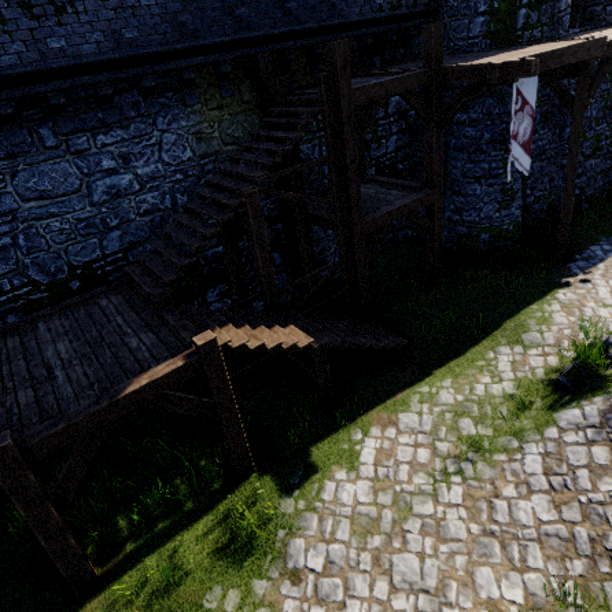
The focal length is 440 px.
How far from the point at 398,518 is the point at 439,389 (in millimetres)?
3116

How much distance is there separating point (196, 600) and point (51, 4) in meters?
10.8

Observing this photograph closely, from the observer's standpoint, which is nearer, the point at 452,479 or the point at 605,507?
the point at 605,507

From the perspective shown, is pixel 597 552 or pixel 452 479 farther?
pixel 452 479

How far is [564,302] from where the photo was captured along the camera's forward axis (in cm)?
1154

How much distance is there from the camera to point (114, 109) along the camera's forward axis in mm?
9490

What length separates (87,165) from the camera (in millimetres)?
9699

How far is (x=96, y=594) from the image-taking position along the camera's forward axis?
7.14 metres

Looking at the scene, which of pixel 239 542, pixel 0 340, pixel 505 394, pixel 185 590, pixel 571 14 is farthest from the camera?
pixel 571 14

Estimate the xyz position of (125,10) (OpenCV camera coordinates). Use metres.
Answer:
(-3.79, -6.23, 8.61)

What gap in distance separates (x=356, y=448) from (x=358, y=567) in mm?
2095

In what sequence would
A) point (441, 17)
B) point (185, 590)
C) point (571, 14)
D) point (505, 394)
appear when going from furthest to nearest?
point (571, 14)
point (441, 17)
point (505, 394)
point (185, 590)

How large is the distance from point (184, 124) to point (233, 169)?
2541 millimetres

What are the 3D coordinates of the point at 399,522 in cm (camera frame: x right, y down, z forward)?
(151, 347, 752)

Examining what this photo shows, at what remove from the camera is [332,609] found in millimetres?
6672

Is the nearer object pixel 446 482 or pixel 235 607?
pixel 235 607

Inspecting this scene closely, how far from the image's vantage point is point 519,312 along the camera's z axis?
11.6 m

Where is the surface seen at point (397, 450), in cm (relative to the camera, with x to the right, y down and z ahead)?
(170, 268, 859)

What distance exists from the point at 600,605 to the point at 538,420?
2944 mm

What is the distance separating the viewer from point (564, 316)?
1107 centimetres

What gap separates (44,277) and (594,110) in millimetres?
18574

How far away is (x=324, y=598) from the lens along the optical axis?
6800mm

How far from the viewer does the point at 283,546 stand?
7.43 metres
